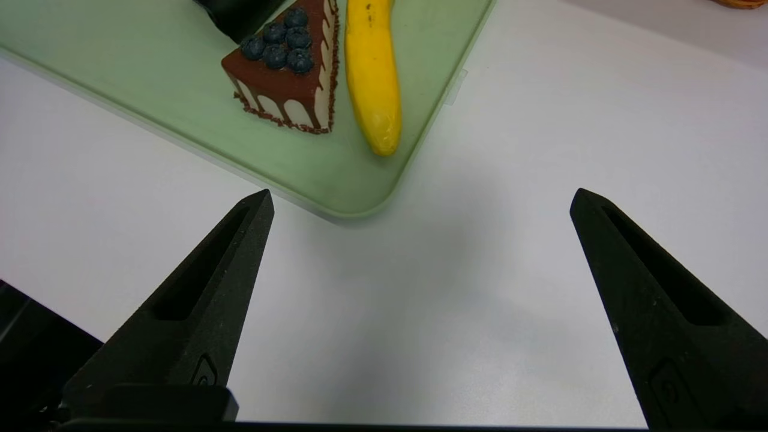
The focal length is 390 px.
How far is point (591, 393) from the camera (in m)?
0.229
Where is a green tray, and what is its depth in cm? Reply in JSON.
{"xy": [137, 50], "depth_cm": 30.5}
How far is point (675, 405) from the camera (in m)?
0.070
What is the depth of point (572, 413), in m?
0.228
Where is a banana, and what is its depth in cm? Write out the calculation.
Position in the image: (369, 51)
Edge pixels: (347, 79), (397, 75)
Size in the image = √((397 − 347)² + (79 − 75)²) = 50 px
Actual size ≈ 3.2 cm
Depth = focal length × actual size ÷ size in the image = 390 × 3.2 ÷ 50 = 25.0 cm
